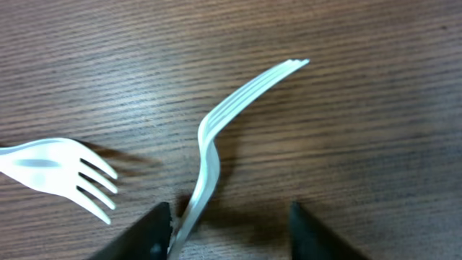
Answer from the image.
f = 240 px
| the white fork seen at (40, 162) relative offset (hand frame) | 8.6cm to the left, 1.2cm up, 1.8cm forward. |
